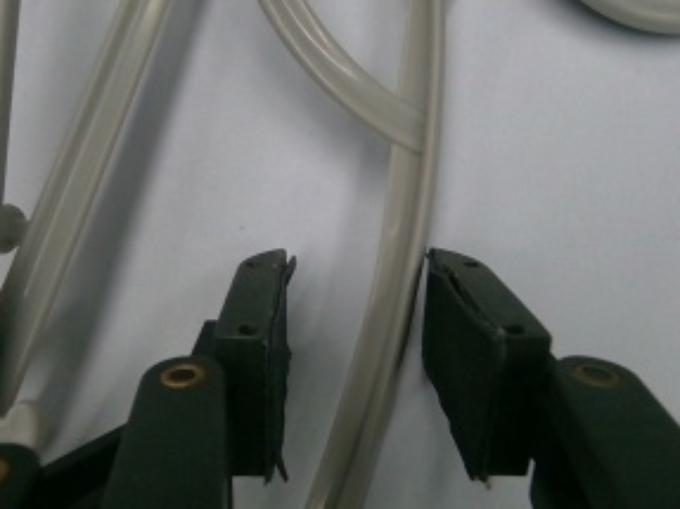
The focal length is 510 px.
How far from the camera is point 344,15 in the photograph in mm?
130

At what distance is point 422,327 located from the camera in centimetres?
10.5

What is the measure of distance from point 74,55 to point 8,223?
0.177 feet

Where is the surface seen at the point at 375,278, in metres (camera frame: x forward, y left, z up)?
(0.112, -0.007, -0.005)

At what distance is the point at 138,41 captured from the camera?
0.374ft

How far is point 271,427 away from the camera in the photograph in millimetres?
73

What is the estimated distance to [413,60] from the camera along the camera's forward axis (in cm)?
12.3

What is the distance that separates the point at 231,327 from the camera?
0.232 ft

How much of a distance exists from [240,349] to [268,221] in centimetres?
5.2

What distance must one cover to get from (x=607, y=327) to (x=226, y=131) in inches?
3.76

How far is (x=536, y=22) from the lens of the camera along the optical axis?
13.0 cm

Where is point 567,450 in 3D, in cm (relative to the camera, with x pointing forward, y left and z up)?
(6.2, -2.7, -2.3)

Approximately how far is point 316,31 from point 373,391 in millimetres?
81

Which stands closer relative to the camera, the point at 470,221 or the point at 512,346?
the point at 512,346

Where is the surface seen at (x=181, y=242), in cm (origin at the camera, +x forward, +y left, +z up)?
(11.5, 3.6, 0.3)

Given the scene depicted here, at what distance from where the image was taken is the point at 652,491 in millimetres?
52

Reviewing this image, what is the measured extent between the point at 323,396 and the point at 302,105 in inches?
2.69

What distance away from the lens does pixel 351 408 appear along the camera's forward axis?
0.344ft

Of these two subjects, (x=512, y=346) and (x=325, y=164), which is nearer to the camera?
(x=512, y=346)

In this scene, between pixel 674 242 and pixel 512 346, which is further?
pixel 674 242
